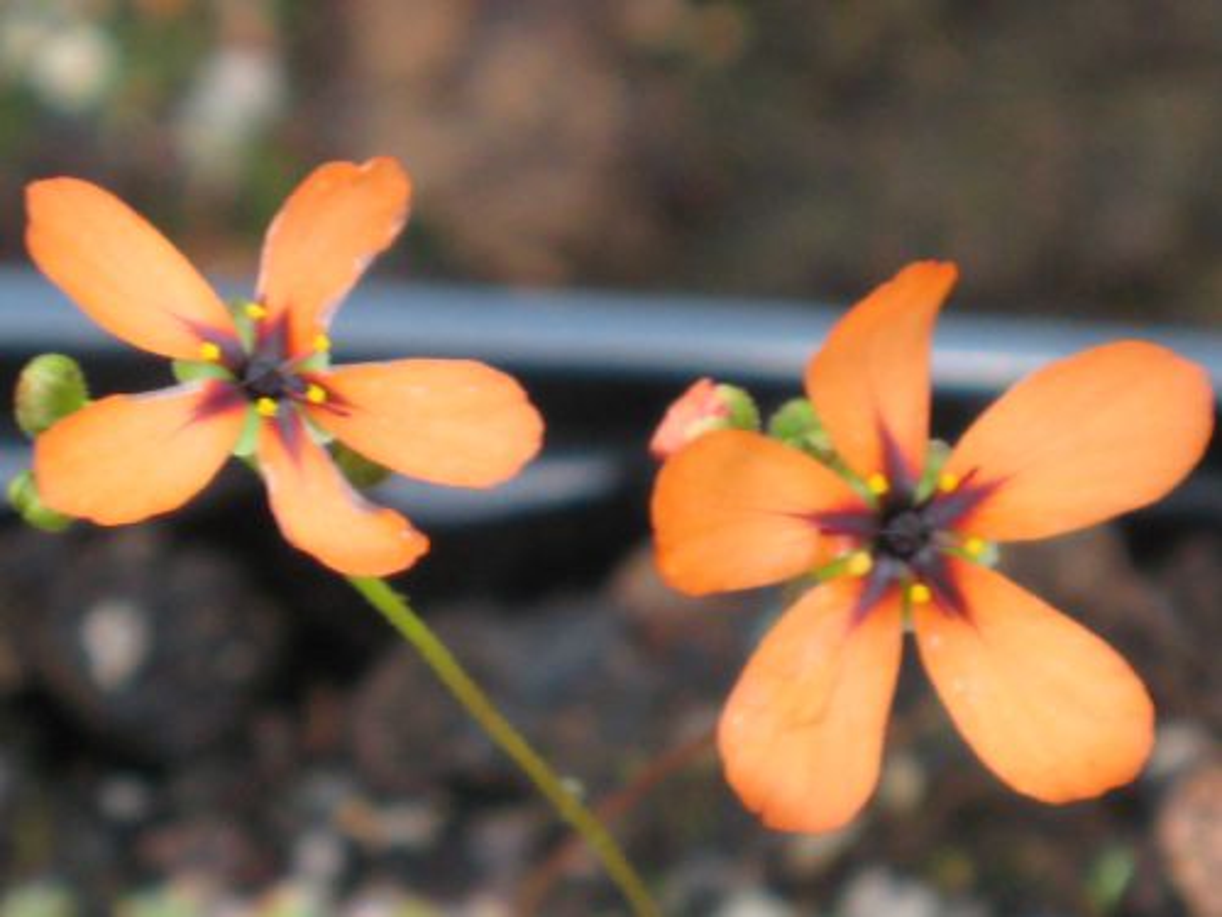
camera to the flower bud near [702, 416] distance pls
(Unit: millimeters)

Roughly 116 mm from the viewpoint.

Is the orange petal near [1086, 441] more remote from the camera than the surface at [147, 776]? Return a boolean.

false

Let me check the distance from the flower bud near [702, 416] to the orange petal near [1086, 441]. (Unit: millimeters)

~14 mm

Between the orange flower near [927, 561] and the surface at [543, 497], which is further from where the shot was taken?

The surface at [543, 497], it's more distant.

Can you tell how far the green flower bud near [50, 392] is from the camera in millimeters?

Approximately 117 mm.

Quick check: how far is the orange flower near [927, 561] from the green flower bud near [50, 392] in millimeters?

Estimated: 32 mm.

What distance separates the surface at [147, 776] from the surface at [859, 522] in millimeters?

Looks like 67 mm.

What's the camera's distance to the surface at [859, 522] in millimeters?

I'd say 118 mm.

